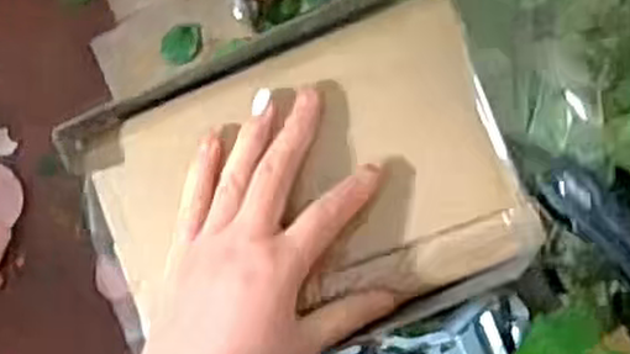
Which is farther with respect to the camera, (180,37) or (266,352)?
(180,37)

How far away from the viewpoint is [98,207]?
49.4cm

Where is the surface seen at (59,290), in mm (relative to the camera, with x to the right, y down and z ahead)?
(-185, 82, 666)

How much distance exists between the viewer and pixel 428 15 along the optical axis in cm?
49.5

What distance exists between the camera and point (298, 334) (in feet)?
1.483

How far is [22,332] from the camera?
26.01 inches

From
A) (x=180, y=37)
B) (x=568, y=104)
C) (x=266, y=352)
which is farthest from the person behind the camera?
(x=180, y=37)

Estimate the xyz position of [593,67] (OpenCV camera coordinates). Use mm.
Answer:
(148, -58, 493)

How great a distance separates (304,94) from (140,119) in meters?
0.090

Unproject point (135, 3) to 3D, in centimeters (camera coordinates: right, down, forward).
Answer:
(-12.3, -11.9, 62.9)

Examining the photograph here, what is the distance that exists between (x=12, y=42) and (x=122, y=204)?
0.794ft

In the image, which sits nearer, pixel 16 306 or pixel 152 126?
pixel 152 126

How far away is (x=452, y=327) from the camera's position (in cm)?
61.9

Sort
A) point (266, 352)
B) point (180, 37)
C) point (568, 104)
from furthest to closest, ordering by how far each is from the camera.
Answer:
point (180, 37), point (568, 104), point (266, 352)

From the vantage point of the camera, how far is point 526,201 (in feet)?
1.570

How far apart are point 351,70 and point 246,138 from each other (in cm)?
6.8

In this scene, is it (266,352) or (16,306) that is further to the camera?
(16,306)

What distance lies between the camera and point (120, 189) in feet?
1.616

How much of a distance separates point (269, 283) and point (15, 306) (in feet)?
0.964

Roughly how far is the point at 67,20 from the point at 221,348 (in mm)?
336

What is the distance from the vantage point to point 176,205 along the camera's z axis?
19.13 inches

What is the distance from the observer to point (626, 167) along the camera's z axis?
487 mm
